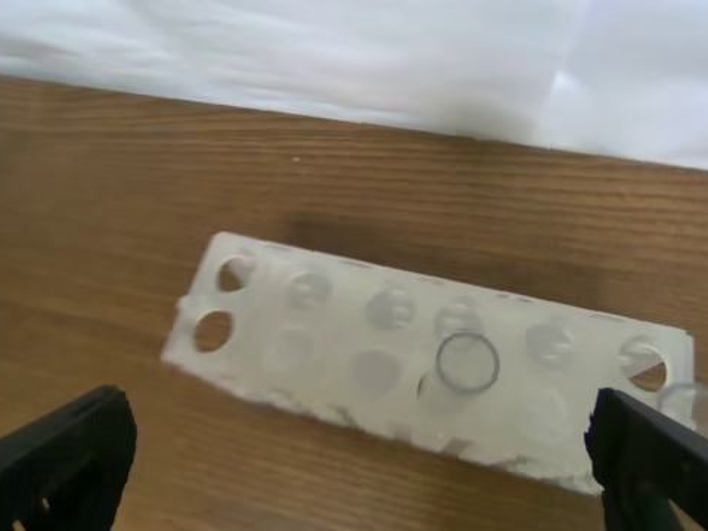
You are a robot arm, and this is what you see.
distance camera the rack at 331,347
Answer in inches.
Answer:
7 inches
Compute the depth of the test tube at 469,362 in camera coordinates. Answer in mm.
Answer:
163 millimeters
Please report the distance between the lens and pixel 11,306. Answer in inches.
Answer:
12 inches
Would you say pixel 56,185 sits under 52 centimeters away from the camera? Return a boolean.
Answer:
true
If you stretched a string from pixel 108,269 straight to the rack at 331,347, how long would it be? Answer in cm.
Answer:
20 centimeters
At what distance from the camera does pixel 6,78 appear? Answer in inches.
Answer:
15 inches
